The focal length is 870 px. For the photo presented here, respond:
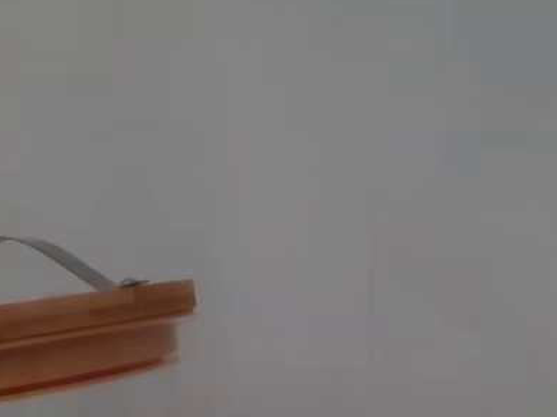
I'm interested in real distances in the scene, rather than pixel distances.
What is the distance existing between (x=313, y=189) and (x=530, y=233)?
98mm

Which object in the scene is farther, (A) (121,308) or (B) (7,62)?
(B) (7,62)

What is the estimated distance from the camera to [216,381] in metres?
0.398

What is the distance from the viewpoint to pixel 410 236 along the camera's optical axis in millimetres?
389

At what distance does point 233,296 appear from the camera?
1.316ft

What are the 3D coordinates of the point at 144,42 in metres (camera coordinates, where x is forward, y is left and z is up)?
(0.419, 0.064, 0.079)

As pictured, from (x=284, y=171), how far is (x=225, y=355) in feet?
0.290

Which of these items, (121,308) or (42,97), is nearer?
(121,308)

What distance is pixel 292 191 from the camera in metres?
0.400

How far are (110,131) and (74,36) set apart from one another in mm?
50

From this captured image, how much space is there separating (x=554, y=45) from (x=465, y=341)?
0.137 metres

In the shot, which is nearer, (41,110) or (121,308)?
(121,308)

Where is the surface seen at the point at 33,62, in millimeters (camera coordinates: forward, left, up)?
(428, 118, 71)

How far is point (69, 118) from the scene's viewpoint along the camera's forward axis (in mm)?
422

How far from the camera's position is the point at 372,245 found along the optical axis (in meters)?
0.392

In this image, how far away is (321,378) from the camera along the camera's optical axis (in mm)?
391

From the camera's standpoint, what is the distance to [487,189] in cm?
38.4

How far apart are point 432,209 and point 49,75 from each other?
19.4 cm

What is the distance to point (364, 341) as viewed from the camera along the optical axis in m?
0.389

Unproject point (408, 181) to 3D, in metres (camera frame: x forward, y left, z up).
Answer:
(0.390, -0.058, 0.012)

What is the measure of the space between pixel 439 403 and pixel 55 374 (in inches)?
6.85
